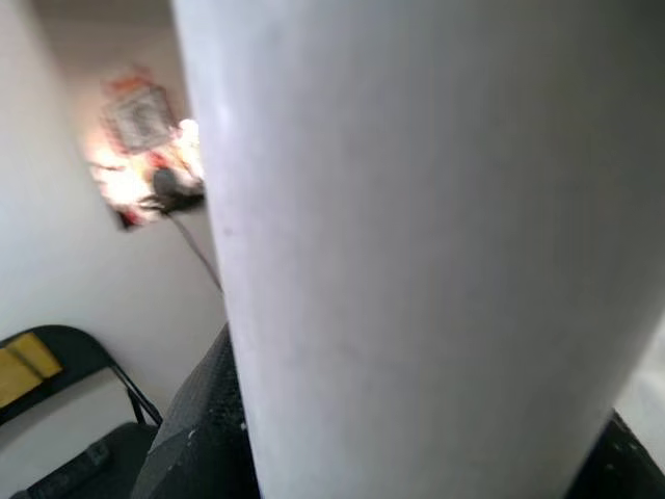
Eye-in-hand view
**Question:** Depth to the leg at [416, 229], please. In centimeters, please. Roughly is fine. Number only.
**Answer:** 5

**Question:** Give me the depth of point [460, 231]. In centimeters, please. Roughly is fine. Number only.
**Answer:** 5

